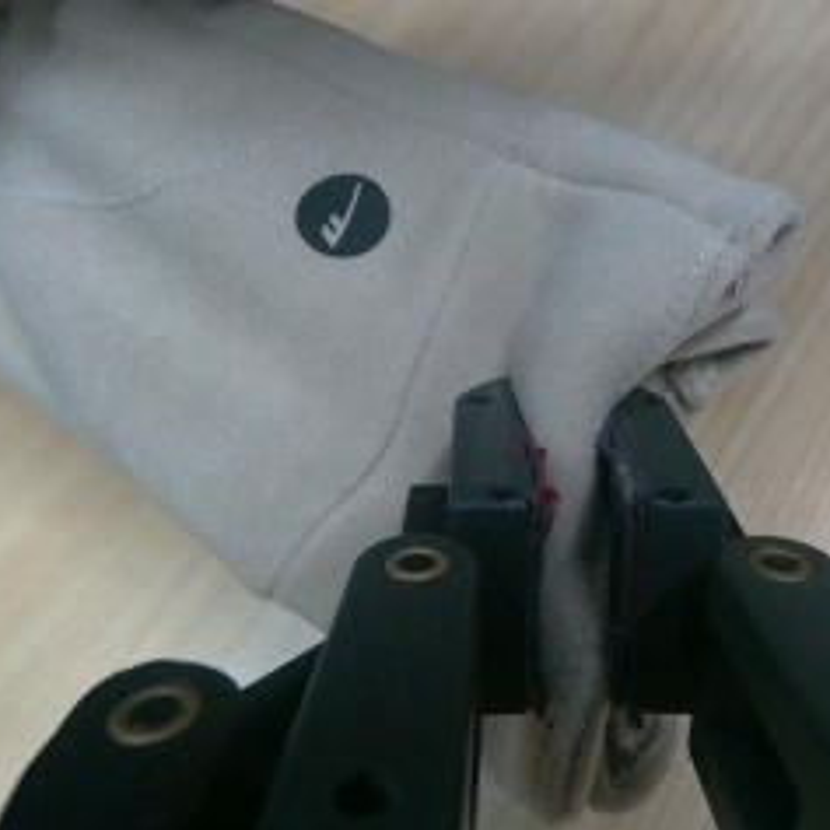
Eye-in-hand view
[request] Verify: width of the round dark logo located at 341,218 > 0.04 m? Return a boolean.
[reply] false
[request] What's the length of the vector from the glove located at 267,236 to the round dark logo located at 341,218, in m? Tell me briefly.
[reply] The distance is about 0.014 m.
